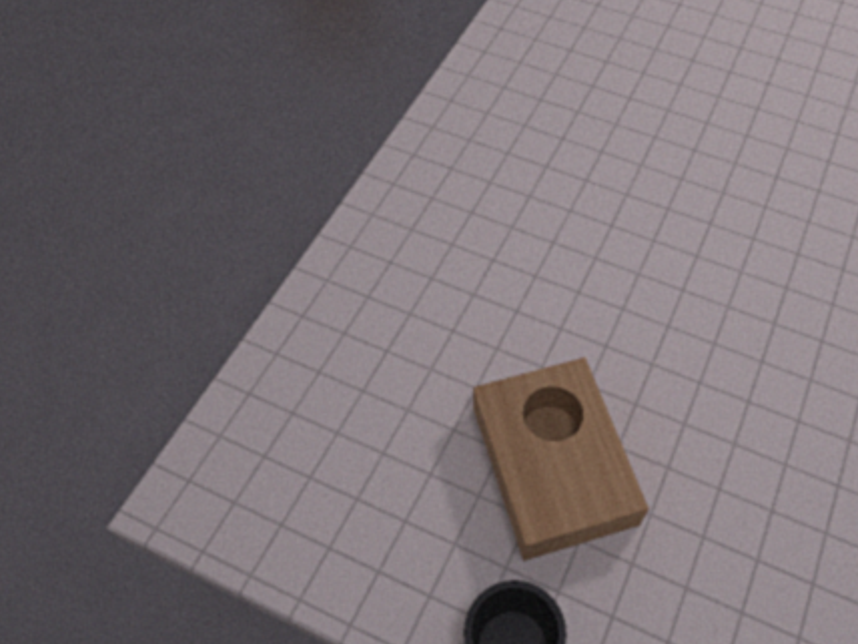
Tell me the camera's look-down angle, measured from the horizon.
58°
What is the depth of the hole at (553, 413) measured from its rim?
32 millimeters
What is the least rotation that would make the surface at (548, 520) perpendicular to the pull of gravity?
0°
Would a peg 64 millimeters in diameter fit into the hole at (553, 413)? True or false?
False
